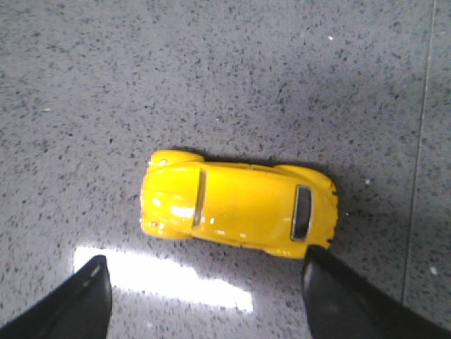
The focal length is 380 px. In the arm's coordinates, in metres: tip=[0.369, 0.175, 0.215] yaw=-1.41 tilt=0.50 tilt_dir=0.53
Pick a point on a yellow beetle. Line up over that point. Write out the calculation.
Yellow beetle: pixel (278, 209)
Going straight down, the gripper lands at: (246, 250)
Gap right in the picture ≈ 0.020 m
Gap up in the picture ≈ 0.022 m
Picture right, in the arm's axes = (cos(yaw), sin(yaw)) = (cos(-1.41), sin(-1.41)) = (0.160, -0.987)
Picture up, in the arm's axes = (-sin(yaw), cos(yaw)) = (0.987, 0.160)
Move = gap right × picture right + gap up × picture up = 0.020 × (0.160, -0.987) + 0.022 × (0.987, 0.160) = (0.025, -0.016) m
Goal = tip + move = (0.369, 0.175) + (0.025, -0.016) = (0.394, 0.159) m
Distance to move = √(0.025² + (-0.016)²) = 0.030 m
Already lined up (within 0.02 m)? 0.030 ≥ 0.02, so no
